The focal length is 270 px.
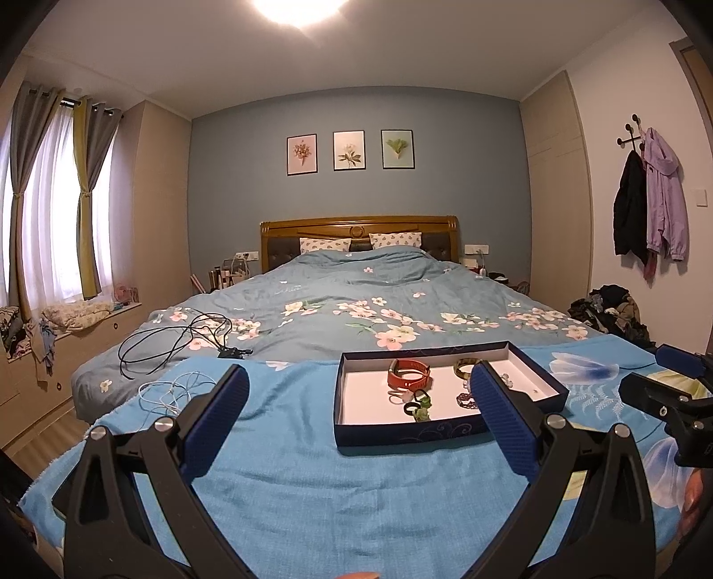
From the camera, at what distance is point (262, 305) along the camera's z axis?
1148 mm

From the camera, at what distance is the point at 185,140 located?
88.96 inches

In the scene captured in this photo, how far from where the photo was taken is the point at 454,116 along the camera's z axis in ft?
7.23

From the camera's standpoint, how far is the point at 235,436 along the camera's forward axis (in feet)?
0.85

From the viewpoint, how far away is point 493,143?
222.7 cm

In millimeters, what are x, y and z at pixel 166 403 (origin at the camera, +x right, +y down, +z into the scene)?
(-276, 167, 296)

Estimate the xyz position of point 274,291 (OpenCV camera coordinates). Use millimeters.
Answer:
(-415, 20, 1309)

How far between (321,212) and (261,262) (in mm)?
739

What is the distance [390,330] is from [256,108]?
2760 mm

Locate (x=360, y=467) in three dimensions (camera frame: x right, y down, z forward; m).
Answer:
(0.002, 0.178, 0.228)

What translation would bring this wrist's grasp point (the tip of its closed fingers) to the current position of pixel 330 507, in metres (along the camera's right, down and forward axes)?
(-0.024, 0.154, 0.048)

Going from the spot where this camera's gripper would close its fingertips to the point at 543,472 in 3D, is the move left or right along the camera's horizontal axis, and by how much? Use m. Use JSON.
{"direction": "right", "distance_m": 0.045}

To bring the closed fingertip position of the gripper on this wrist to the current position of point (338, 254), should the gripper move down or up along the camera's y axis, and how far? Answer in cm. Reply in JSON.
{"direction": "up", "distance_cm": 30.2}

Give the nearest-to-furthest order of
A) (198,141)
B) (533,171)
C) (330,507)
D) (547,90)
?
(330,507) < (547,90) < (533,171) < (198,141)

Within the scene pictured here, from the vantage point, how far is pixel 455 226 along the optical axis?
2.37 meters

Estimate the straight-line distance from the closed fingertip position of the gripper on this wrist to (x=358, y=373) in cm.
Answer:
31.2

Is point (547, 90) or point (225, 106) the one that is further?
point (225, 106)

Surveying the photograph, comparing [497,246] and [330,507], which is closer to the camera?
[330,507]

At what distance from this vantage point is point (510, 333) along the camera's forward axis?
0.75 m

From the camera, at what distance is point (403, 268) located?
6.311 feet

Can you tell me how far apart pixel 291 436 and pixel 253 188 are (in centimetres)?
264.2

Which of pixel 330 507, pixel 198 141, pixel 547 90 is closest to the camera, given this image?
pixel 330 507

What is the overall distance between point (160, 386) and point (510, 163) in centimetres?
300.8

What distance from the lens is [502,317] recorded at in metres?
0.94

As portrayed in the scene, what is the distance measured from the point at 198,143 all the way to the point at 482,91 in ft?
10.11

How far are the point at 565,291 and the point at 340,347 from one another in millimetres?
2166

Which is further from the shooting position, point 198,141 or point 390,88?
point 198,141
